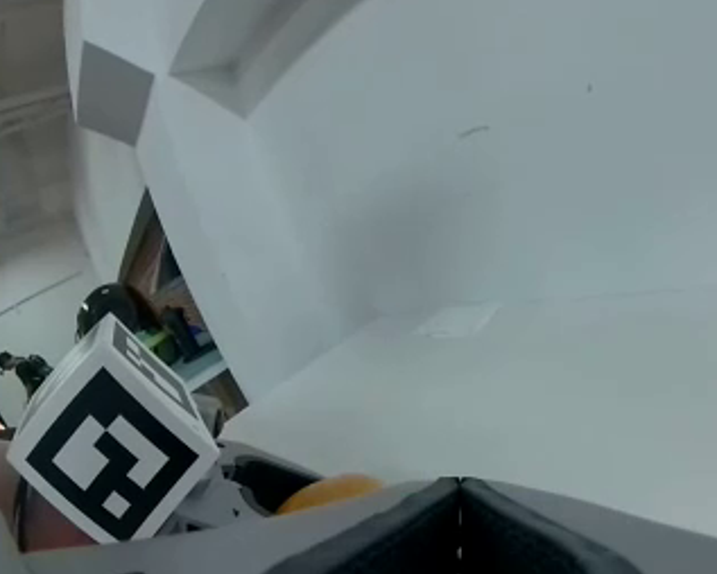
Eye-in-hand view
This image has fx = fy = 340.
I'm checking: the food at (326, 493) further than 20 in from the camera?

no

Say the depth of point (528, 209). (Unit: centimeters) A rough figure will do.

approx. 44 cm

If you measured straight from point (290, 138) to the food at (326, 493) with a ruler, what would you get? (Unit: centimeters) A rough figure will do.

approx. 73 cm

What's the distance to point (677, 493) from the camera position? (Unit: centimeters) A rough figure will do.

approx. 13 cm

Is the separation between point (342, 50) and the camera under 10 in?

no

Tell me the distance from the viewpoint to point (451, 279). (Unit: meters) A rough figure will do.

approx. 0.59 m

